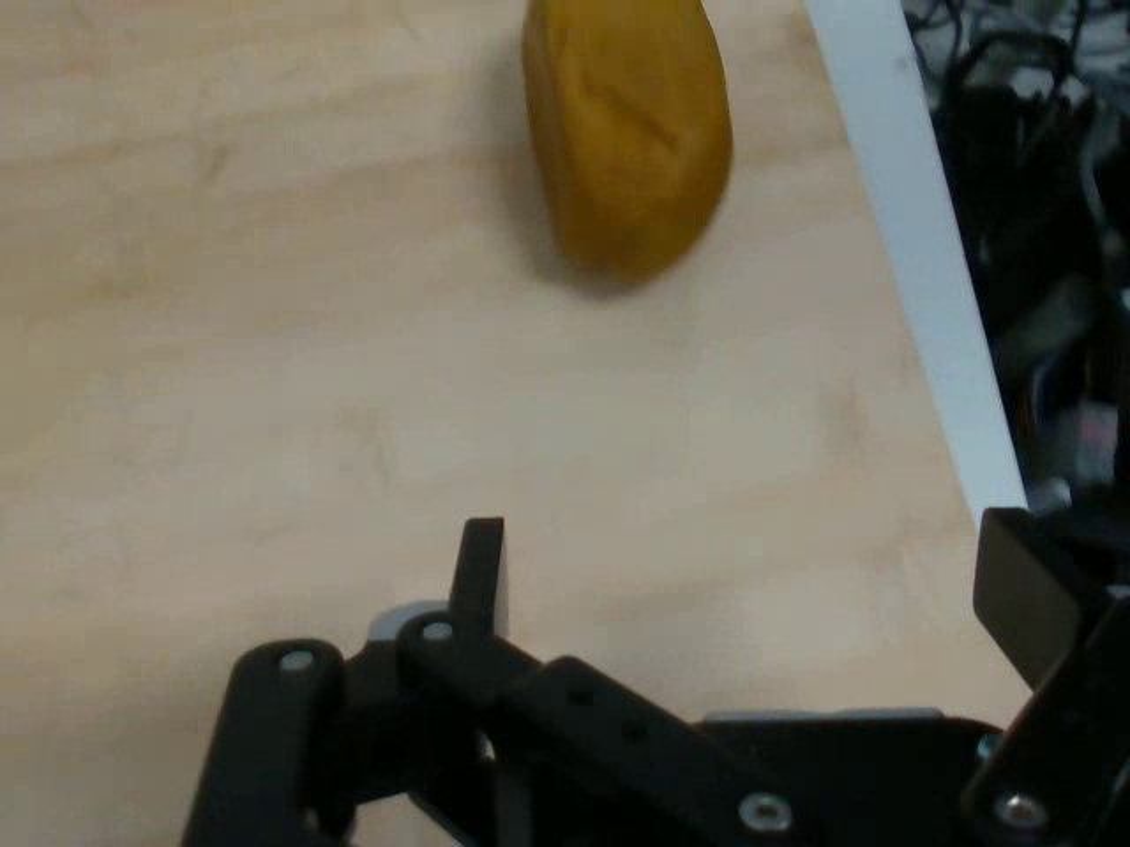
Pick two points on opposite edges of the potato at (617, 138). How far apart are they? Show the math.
True size ≈ 5.4 cm
Opposite edges: (533, 146), (732, 128)
Apparent size = √((732 − 533)² + (146 − 128)²) = 200 px
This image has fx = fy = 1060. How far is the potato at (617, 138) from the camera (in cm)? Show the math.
Depth = focal length × true size / apparent size = 1060 × 5.4 / 200 = 28.6 cm
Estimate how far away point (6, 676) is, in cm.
27.3
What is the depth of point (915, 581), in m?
0.289
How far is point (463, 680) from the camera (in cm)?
12.5
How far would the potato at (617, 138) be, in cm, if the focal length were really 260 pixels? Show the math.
Depth = focal length × true size / apparent size = 260 × 5.4 / 200 = 7.0 cm
